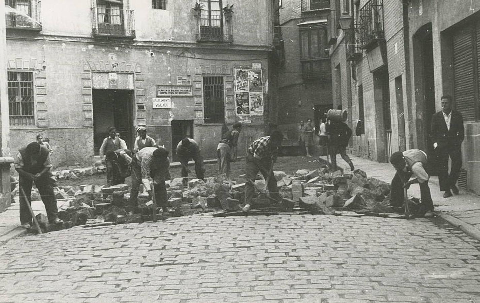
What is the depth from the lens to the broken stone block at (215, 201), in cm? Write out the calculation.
Opposite edges: (206, 205), (221, 205)
Actual size parallel to the image plane ≈ 26.3 cm
Size in pixels = 221 - 206 = 15 px
Focal length ≈ 570 px
Depth = focal length * actual size / size in pixels = 570 * 26.3 / 15 = 999.4 cm
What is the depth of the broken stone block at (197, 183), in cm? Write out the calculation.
Opposite edges: (187, 186), (203, 180)
Actual size parallel to the image plane ≈ 38.2 cm
Size in pixels = sqrt((203 - 187)^2 + (186 - 180)^2) = 17 px
Depth = focal length * actual size / size in pixels = 570 * 38.2 / 17 = 1280.8 cm
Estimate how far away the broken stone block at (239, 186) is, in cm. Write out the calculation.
Opposite edges: (231, 188), (245, 185)
Actual size parallel to the image plane ≈ 27.3 cm
Size in pixels = sqrt((245 - 231)^2 + (188 - 185)^2) = 14 px
Depth = focal length * actual size / size in pixels = 570 * 27.3 / 14 = 1111.5 cm
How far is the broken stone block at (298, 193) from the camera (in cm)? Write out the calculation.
Opposite edges: (296, 181), (297, 202)
Actual size parallel to the image plane ≈ 38.6 cm
Size in pixels = sqrt((297 - 296)^2 + (202 - 181)^2) = 21 px
Depth = focal length * actual size / size in pixels = 570 * 38.6 / 21 = 1047.7 cm
